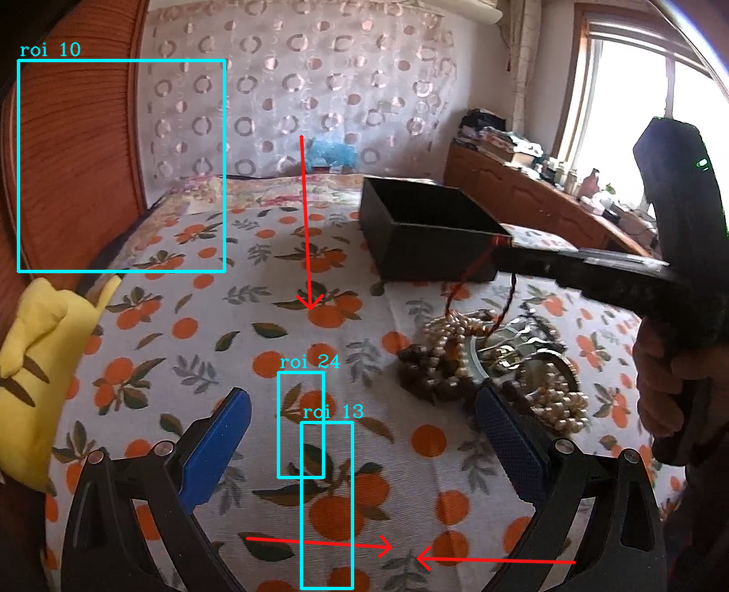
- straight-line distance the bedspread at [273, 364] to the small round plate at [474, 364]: 5 inches.
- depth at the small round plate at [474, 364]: 7 inches.
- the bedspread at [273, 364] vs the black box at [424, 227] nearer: The bedspread.
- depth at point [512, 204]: 59 inches.
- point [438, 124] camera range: 71 inches.
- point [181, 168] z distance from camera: 61 inches.
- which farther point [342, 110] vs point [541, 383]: Point [342, 110].
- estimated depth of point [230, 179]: 46 inches.
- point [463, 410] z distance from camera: 6 inches.
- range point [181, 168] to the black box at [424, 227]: 85 inches.
